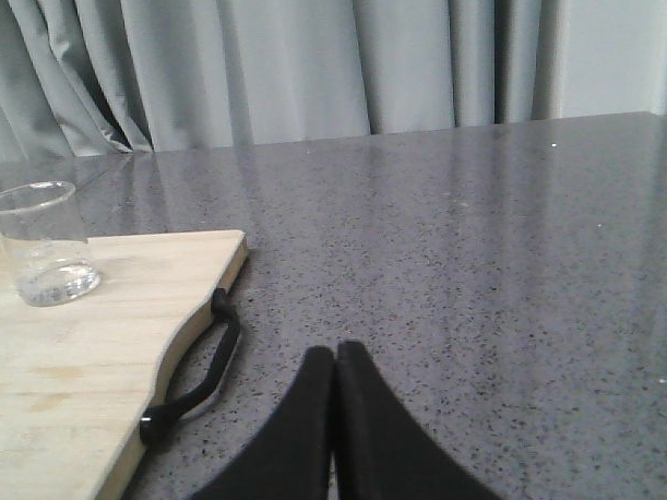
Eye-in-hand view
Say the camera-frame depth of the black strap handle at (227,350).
0.265 m
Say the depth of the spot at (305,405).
0.088 m
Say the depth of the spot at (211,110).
0.719 m
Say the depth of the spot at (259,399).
0.248 m
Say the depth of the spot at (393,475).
0.070 m
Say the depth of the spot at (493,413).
0.228 m
